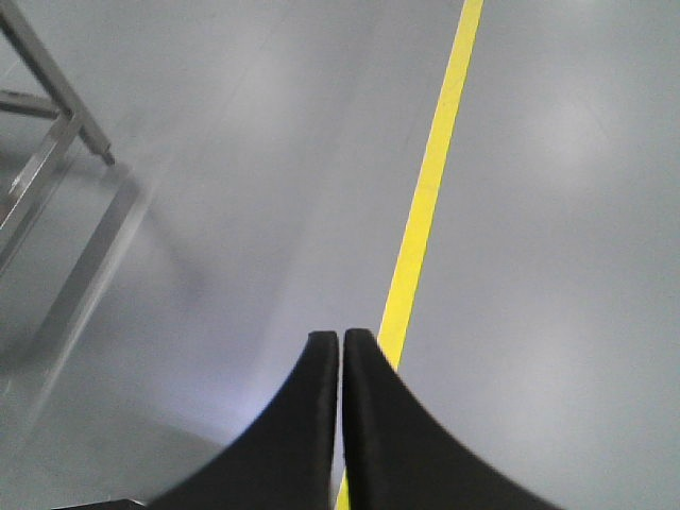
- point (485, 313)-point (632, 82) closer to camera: Point (485, 313)
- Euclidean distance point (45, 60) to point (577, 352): 124.8 cm
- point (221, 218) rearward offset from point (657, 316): 19.9 cm
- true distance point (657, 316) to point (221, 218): 97.8 cm
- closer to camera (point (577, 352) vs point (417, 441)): Point (417, 441)
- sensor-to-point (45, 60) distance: 111.9 cm
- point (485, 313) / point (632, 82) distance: 79.9 cm
